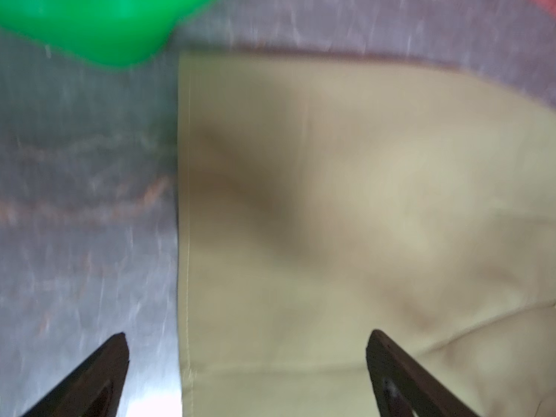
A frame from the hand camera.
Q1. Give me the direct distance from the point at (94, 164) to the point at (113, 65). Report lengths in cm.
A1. It's about 5.5 cm.

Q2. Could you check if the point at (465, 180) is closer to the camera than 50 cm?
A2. Yes

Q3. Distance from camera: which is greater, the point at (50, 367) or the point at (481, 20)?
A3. The point at (481, 20) is deeper.

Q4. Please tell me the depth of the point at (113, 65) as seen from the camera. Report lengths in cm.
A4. Roughly 13.4 cm.

